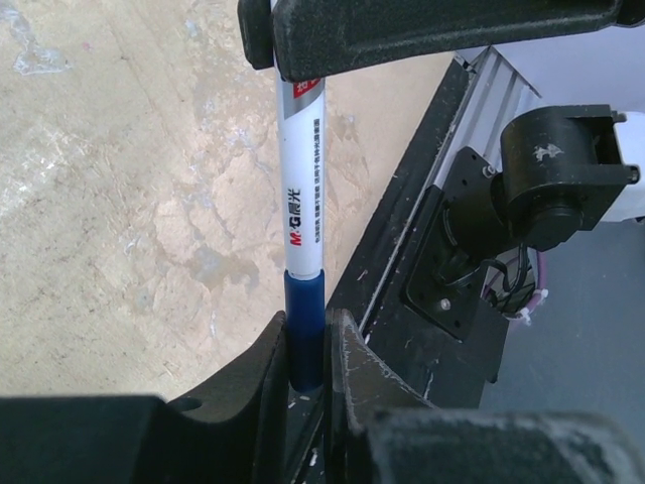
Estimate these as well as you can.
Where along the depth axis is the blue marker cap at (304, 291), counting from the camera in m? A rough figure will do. 0.12 m.
